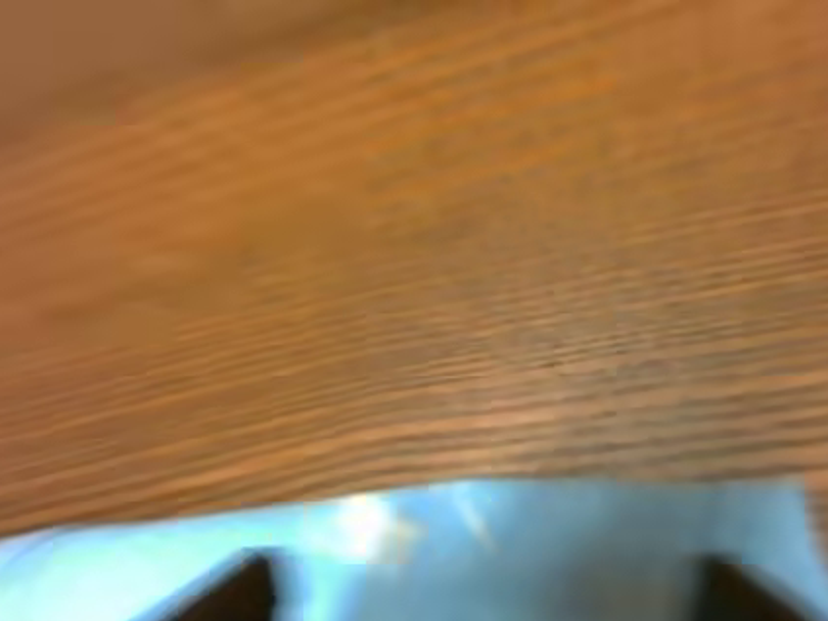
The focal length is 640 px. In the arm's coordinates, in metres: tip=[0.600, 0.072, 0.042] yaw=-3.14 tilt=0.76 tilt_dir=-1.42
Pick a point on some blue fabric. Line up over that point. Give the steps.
Blue fabric: at (488, 590)
Where the gripper would land: (513, 576)
Offset right in the image ≈ -0.005 m
Offset up in the image ≈ -0.003 m
Image right, in the arm's axes = (cos(yaw), sin(yaw)) = (cos(-3.14), sin(-3.14)) = (-1.000, -0.002)
Image up, in the arm's axes = (-sin(yaw), cos(yaw)) = (0.002, -1.000)
Move = offset right × image right + offset up × image up = -0.005 × (-1.000, -0.002) + (-0.003) × (0.002, -1.000) = (0.005, 0.003) m
Goal = tip + move = (0.600, 0.072) + (0.005, 0.003) = (0.605, 0.075) m
Length of the move = √(0.005² + 0.003²) = 0.006 m
Lined up already (within 0.02 m)? 0.006 < 0.02, so yes
